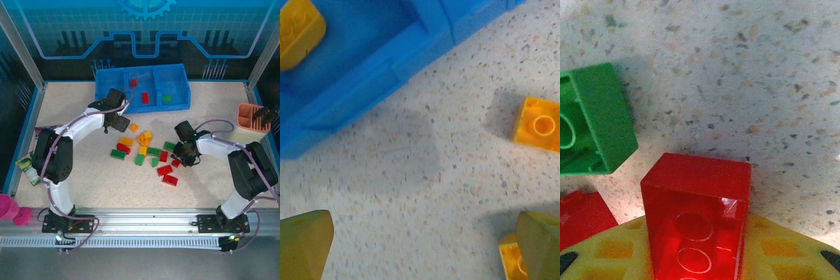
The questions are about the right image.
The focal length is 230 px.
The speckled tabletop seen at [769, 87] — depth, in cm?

approximately 7.0 centimeters

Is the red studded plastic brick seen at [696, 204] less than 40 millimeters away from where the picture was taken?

no

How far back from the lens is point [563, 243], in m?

approximately 0.089 meters

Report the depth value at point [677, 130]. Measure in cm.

approximately 8.4 centimeters

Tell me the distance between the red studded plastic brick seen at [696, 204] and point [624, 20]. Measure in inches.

approximately 2.4 inches

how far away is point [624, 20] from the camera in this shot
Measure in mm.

approximately 72 millimeters

